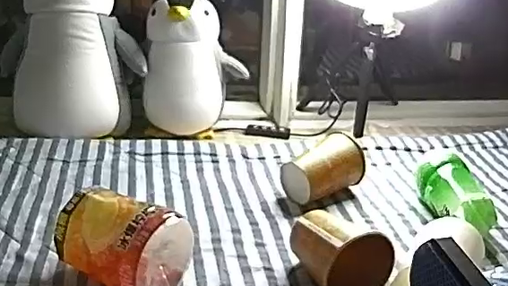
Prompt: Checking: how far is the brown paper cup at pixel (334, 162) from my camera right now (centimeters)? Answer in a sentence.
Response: In this image, the depth of the brown paper cup at pixel (334, 162) is roughly 62.1 centimeters.

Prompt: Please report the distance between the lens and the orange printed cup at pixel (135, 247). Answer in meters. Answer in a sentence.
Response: The range from the camera to the orange printed cup at pixel (135, 247) is 0.423 meters.

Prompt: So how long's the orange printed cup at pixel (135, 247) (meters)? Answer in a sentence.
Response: The longest side of the orange printed cup at pixel (135, 247) is approximately 0.121 meters.

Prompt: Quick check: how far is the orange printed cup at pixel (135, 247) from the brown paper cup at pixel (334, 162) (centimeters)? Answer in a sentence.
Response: distance from the orange printed cup at pixel (135, 247) to the brown paper cup at pixel (334, 162) is roughly 29.3 centimeters

